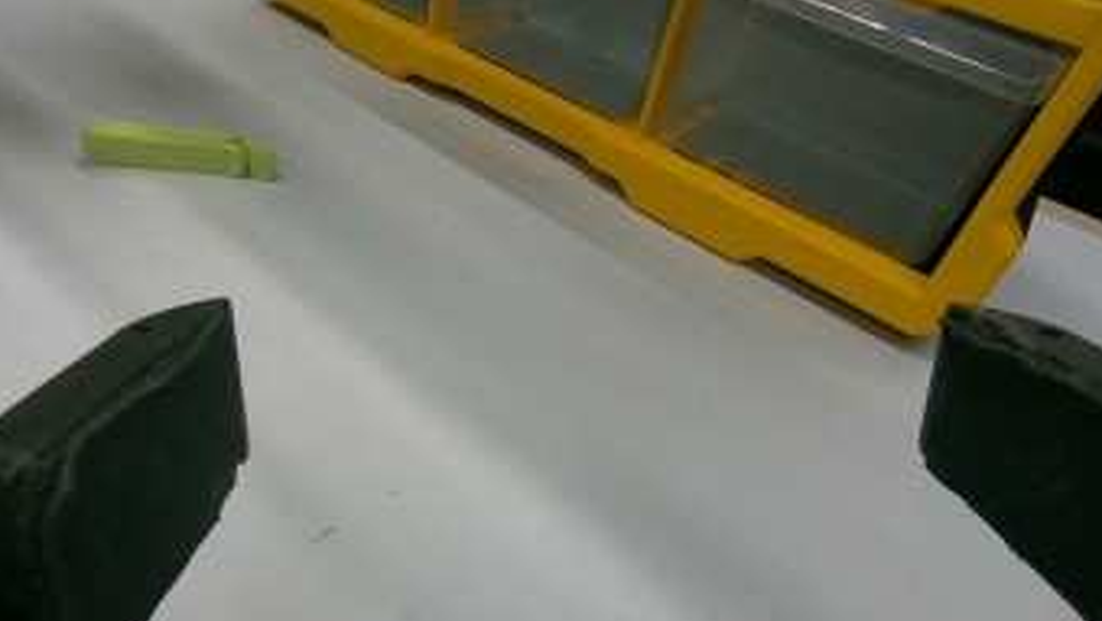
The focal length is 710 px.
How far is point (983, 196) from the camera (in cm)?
22.2
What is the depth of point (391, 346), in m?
0.21
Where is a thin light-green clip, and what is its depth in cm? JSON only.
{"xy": [134, 144], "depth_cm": 25.0}
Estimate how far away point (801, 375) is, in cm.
23.2
